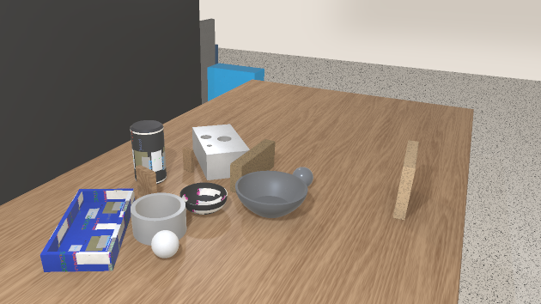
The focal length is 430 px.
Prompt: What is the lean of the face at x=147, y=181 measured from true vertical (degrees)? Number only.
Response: 0

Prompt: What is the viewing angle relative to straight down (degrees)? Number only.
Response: 67

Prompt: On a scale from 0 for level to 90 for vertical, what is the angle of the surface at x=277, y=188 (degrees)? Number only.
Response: 50

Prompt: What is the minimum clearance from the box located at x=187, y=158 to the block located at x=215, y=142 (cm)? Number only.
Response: 2

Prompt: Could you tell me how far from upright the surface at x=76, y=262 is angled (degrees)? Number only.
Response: 0

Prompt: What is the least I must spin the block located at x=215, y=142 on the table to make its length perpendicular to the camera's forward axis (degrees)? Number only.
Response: 70

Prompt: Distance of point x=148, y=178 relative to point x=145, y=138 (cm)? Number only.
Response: 8

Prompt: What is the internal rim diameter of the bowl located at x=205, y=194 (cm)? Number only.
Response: 8

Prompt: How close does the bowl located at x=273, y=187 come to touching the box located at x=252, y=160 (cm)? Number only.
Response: 1

